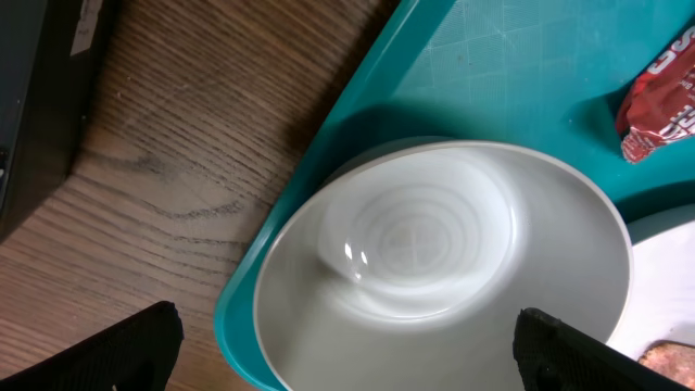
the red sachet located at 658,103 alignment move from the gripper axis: right by 4.2 inches and up by 1.9 inches
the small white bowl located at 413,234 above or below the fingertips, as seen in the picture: above
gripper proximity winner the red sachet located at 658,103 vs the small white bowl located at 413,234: the small white bowl
